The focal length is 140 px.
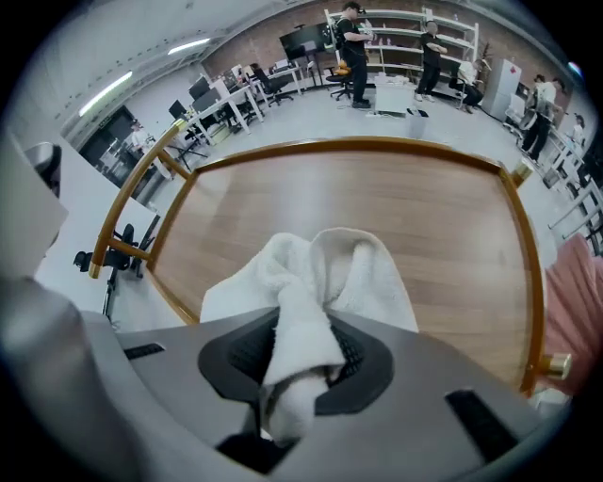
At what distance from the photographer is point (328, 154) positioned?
18.7cm

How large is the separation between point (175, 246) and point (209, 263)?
133mm

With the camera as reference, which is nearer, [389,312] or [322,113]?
[389,312]

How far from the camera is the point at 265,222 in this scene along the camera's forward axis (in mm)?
178

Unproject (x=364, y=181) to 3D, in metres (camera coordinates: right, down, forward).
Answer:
(0.076, -0.069, 0.155)

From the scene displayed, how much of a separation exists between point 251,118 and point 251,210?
3831 millimetres

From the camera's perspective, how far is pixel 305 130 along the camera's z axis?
63.23 inches

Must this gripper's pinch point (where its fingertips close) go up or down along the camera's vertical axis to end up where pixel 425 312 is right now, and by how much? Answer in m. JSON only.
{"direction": "down", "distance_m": 0.020}

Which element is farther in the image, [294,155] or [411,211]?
[294,155]

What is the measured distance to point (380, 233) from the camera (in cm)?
12.9

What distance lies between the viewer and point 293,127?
5.745 feet

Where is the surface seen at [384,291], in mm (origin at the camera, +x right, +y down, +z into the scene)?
(59, 37, 87)

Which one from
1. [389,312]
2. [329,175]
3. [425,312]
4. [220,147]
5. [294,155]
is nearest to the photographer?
[389,312]

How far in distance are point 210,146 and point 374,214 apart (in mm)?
3929

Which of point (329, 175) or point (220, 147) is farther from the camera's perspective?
point (220, 147)

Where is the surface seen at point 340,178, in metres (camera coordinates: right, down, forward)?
(0.050, -0.076, 0.166)

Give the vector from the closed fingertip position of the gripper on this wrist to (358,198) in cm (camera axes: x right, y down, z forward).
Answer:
(7.2, -9.9, 4.3)

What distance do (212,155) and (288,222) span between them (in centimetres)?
310.4

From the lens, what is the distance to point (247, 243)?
17.5 centimetres

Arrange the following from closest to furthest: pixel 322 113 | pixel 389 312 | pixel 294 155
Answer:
pixel 389 312, pixel 294 155, pixel 322 113

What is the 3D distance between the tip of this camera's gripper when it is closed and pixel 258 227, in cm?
11.0

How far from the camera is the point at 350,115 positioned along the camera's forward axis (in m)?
1.54

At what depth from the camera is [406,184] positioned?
5.38 inches

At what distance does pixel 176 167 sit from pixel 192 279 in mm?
301

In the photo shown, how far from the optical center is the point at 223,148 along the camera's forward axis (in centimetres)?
221.2

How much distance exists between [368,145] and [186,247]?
0.34m

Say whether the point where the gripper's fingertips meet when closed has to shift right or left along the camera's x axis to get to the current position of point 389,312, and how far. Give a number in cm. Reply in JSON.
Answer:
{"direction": "right", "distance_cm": 6.9}
